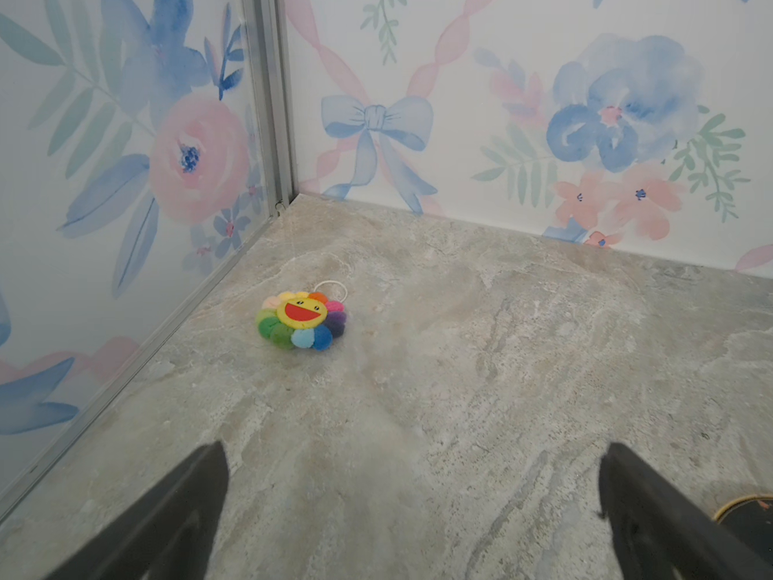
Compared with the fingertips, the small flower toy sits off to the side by 8.6 centimeters to the left.
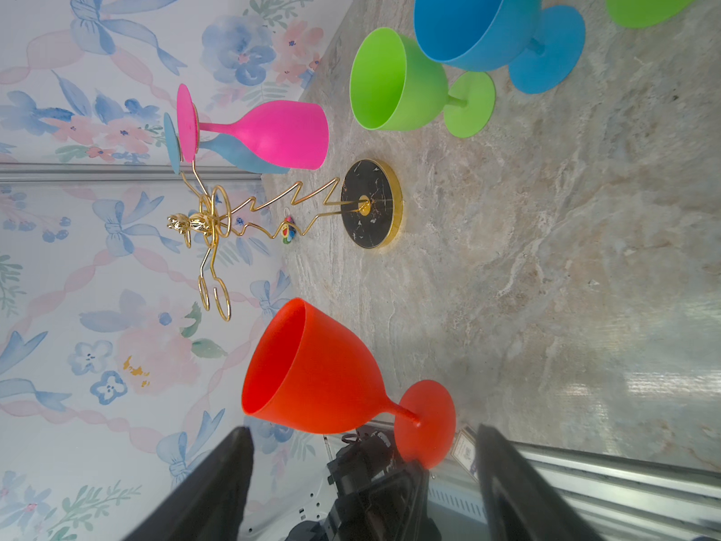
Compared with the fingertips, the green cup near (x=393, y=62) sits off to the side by 3.8 centimeters to the right.
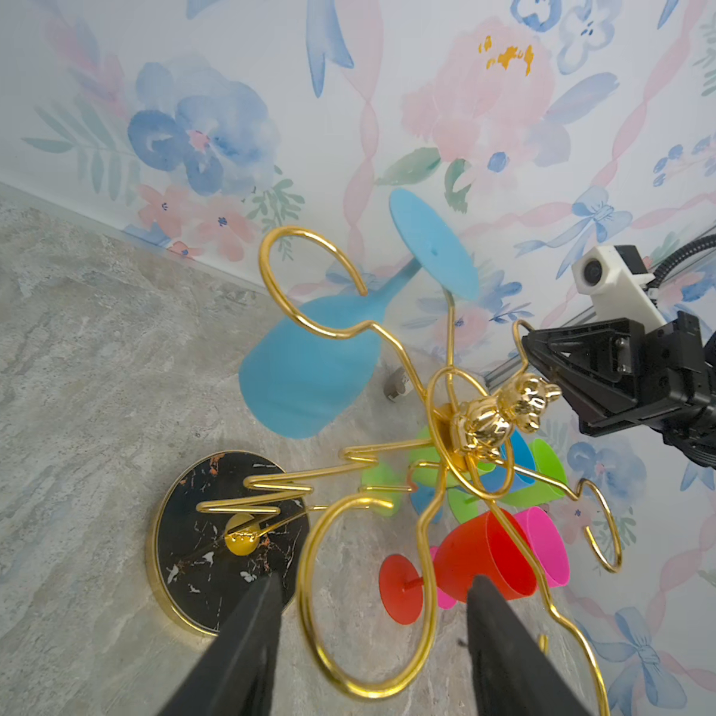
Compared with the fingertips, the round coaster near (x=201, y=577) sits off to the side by 14.4 centimeters to the left.
